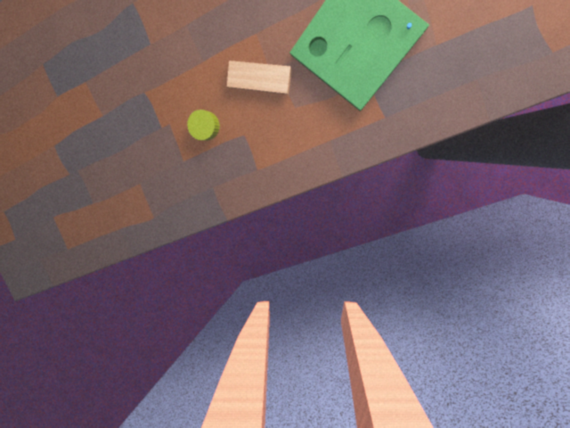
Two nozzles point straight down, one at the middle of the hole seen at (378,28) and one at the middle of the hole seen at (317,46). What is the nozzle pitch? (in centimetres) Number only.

7.3

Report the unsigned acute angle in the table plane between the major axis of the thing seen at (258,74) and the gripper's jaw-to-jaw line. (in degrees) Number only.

8

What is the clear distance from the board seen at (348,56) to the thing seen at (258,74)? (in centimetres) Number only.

1.2

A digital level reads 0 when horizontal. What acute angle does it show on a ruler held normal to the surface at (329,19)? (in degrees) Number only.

90

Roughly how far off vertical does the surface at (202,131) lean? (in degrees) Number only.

90

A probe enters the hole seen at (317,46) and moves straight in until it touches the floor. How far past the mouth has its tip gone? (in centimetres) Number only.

1.2

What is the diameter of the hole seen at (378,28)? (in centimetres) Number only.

2.8

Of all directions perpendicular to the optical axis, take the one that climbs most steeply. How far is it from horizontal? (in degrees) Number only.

16

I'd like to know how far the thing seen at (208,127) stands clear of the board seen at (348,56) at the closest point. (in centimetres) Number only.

13.1

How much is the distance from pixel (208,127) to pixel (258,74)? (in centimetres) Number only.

9.7

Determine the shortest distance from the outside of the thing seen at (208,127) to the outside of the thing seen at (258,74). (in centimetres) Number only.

4.2

